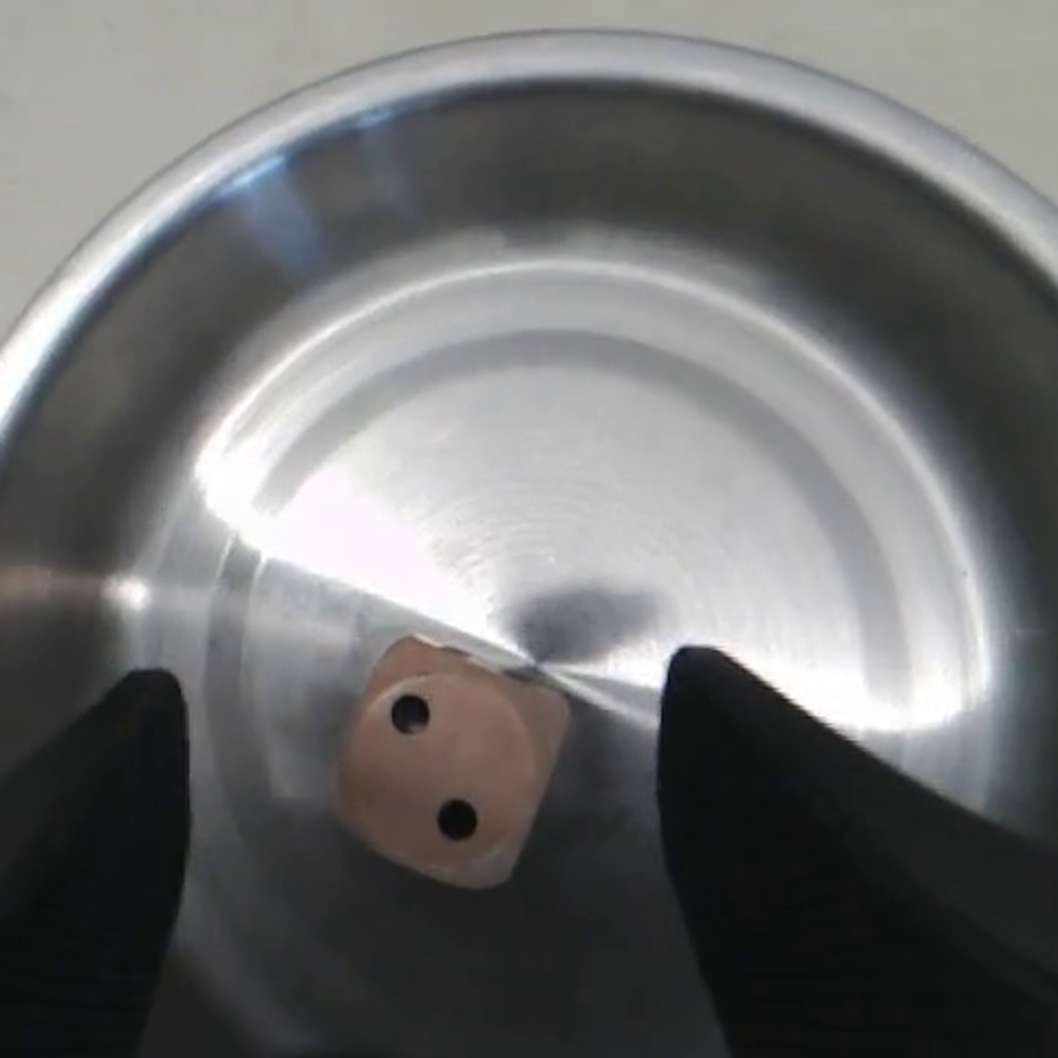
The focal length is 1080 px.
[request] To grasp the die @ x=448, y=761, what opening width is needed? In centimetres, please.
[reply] 2.8
